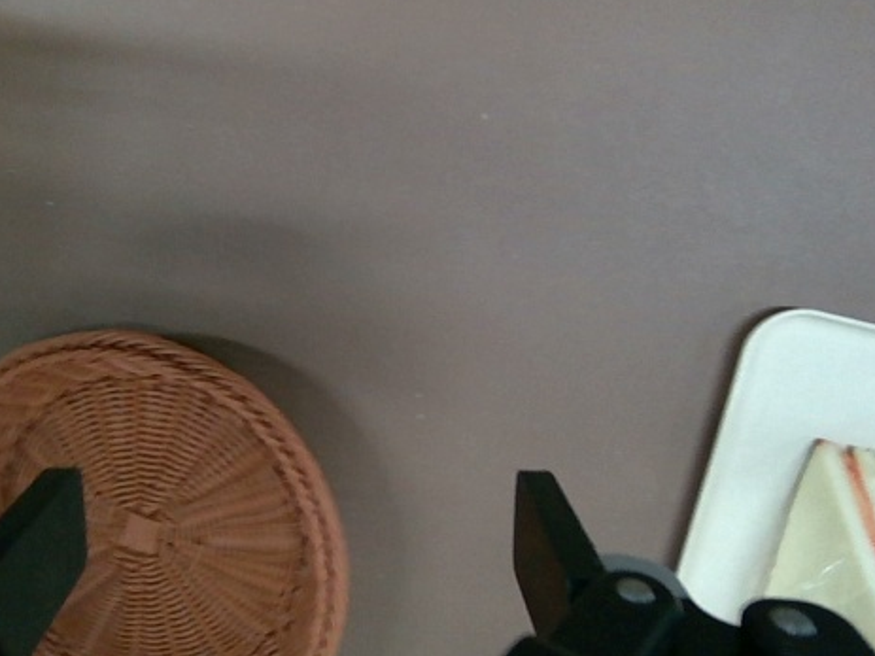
1. is the sandwich at [866, 554] on the gripper's right side
(yes/no)
yes
2. Is the basket at [129, 517] located at the right of the gripper, in this picture? (yes/no)
no
3. How far do I shift left or right to line up with the tray at [828, 382] in millimetres?
right: 293 millimetres
4. Quick check: fingertips to the sandwich at [866, 554], along the approach axis, how far in millimetres?
about 229 millimetres
5. please estimate depth for the basket at [129, 517]
Answer in millimetres.
about 500 millimetres
